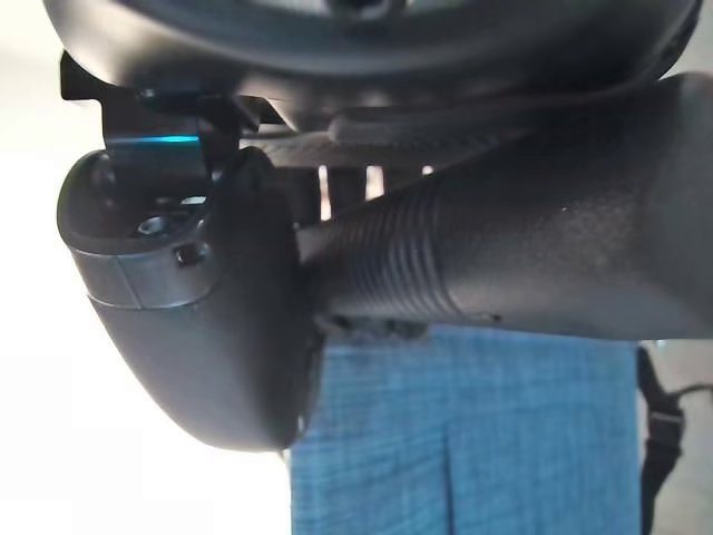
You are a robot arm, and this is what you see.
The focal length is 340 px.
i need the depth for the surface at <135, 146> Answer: The surface at <135, 146> sits about 5 centimeters away.
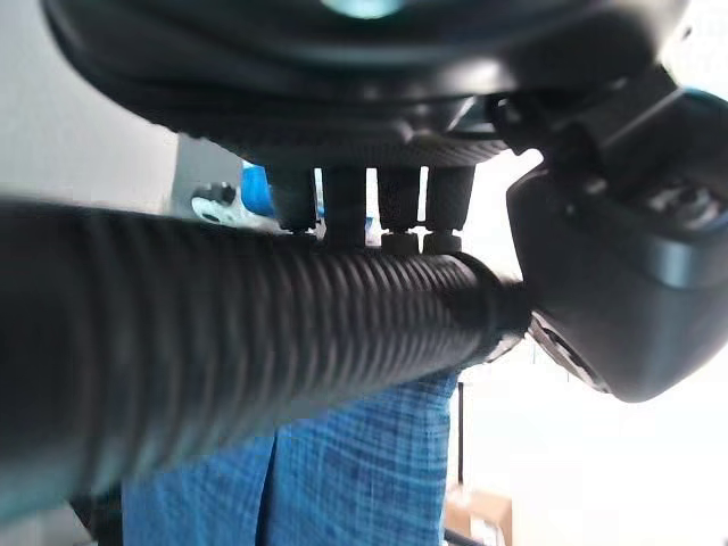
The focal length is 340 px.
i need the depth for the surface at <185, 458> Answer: The surface at <185, 458> sits about 4 centimeters away.
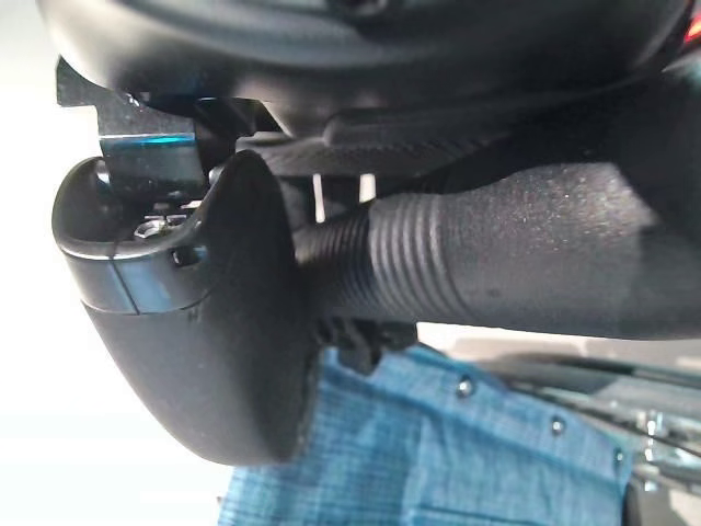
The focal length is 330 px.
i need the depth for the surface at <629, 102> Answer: The surface at <629, 102> sits about 5 centimeters away.
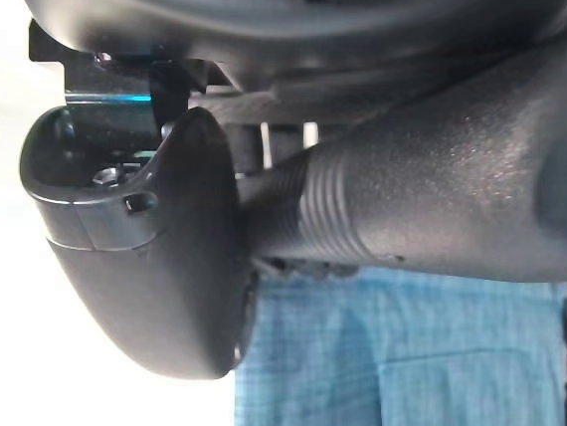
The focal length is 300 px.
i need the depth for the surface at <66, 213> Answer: The surface at <66, 213> sits about 5 centimeters away.
